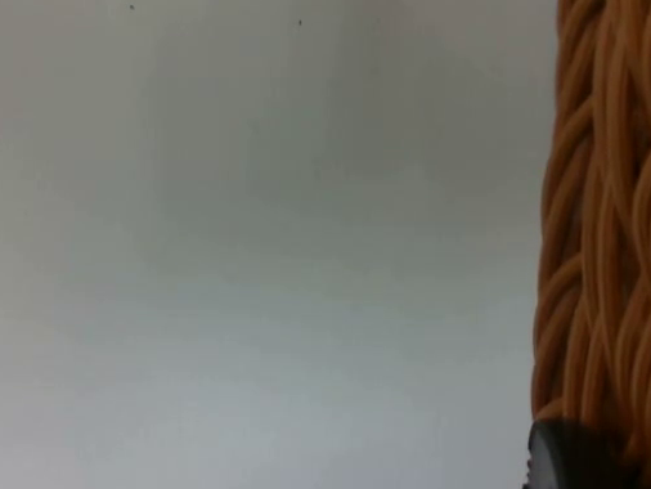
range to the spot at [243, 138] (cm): 25.0
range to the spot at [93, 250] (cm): 23.2
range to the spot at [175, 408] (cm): 24.8
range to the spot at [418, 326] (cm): 28.8
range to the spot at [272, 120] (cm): 25.4
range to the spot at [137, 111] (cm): 23.4
